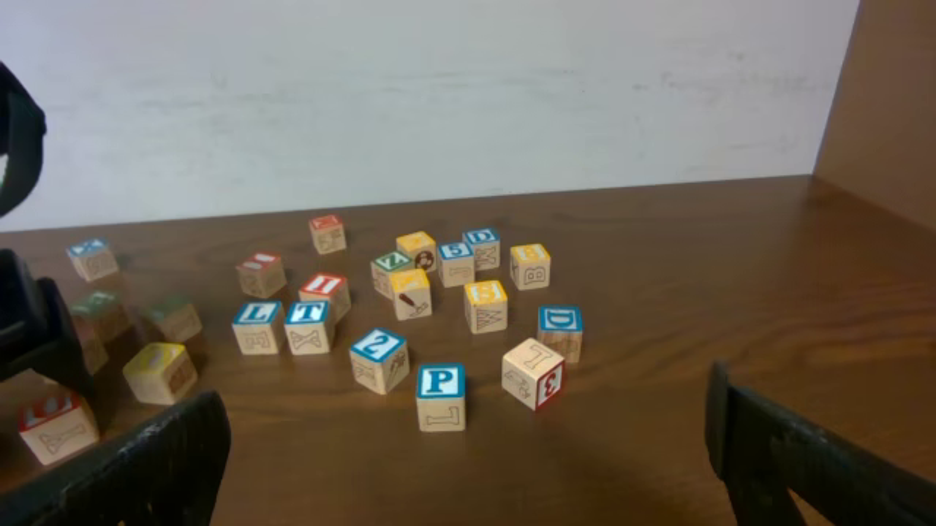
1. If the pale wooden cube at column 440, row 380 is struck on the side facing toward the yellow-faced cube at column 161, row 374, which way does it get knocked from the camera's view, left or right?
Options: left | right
right
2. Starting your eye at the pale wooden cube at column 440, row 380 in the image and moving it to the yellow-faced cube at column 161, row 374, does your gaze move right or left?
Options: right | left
left
